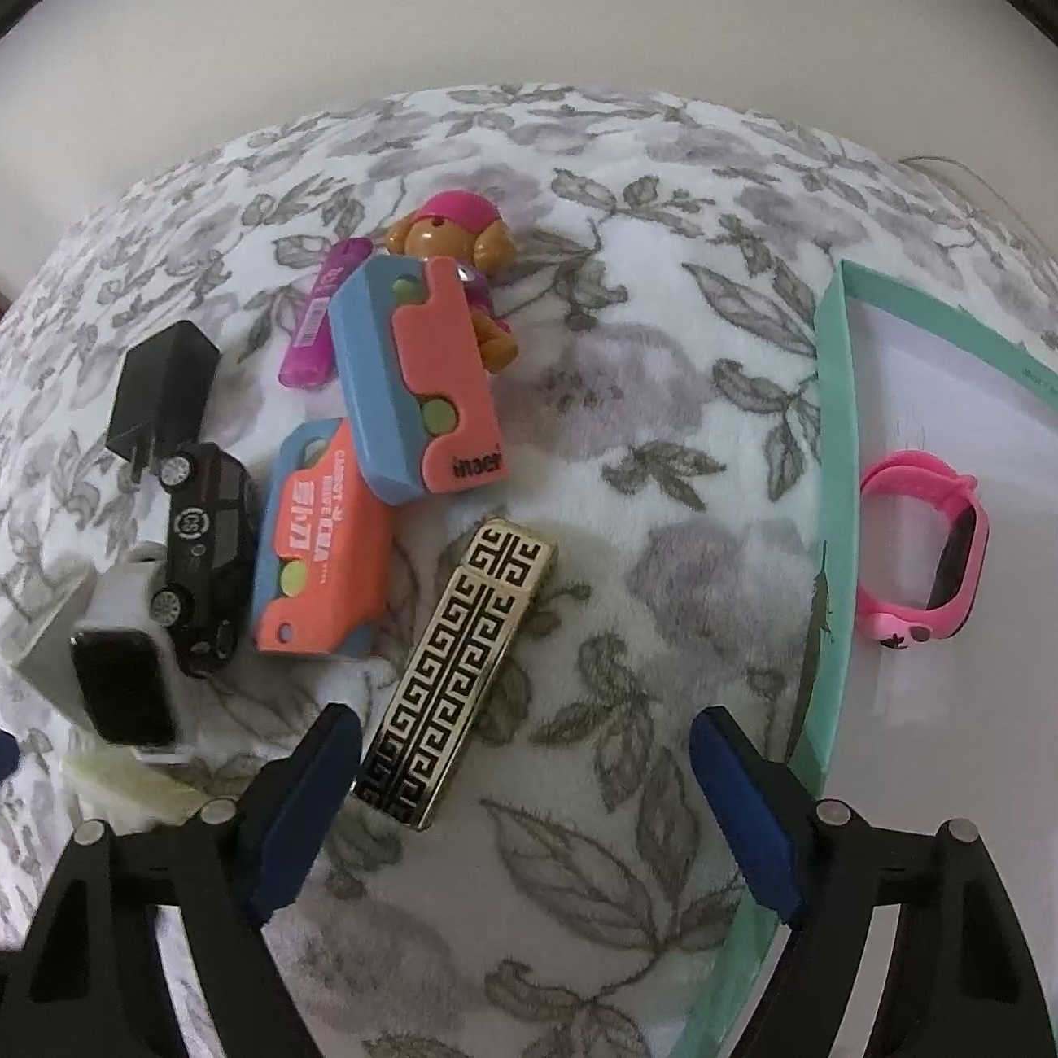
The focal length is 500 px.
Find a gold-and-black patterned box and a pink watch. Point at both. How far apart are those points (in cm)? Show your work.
Gold-and-black patterned box: at (461, 672), depth ≈ 11.7 cm
Pink watch: at (929, 562), depth ≈ 11.9 cm
Difference in the image plane ≈ 14.5 cm
Depth difference = 11.9 - 11.7 = 0.2 cm
Straight-line distance = sqrt(difference in the image plane^2 + depth difference^2) = sqrt(14.5^2 + 0.2^2) = 14.5 cm
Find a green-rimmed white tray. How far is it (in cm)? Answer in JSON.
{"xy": [840, 456], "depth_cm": 11.4}
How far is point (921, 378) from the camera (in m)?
0.136
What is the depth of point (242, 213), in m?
0.225
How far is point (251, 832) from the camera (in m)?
0.066
